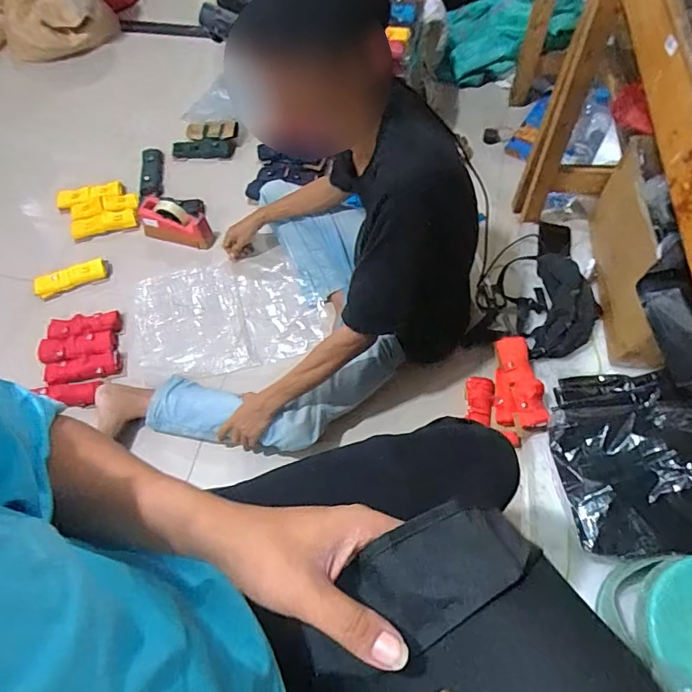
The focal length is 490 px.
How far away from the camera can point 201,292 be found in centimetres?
130.7

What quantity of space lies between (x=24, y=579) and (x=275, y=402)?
2.445 ft

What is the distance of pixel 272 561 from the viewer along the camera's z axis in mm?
289

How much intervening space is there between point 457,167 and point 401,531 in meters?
0.678

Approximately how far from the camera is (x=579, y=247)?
122.9 centimetres

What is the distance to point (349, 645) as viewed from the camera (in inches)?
10.38

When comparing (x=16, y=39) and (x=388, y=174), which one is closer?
(x=388, y=174)

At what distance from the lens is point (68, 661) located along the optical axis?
0.829ft

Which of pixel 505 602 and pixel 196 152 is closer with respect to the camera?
pixel 505 602

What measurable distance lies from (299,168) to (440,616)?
130.6 centimetres

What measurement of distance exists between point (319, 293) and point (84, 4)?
122.9 cm

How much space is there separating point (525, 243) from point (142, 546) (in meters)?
1.133

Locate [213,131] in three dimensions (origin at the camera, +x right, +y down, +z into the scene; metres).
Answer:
(-0.403, -0.654, 1.507)

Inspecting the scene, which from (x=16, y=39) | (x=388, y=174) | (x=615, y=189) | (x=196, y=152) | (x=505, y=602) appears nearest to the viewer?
(x=505, y=602)

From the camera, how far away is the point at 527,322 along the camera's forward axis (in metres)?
1.143

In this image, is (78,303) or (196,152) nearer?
(78,303)

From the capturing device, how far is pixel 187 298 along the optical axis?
4.250 ft

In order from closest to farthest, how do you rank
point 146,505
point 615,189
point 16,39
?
point 146,505 < point 615,189 < point 16,39

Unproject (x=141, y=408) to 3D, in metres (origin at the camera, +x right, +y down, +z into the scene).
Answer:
(-0.461, 0.140, 1.115)

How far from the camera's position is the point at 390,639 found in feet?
0.867

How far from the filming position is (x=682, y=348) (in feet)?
2.684

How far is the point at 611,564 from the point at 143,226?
133.0 centimetres

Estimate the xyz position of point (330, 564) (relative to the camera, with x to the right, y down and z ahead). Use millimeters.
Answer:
(-9, 131, 297)
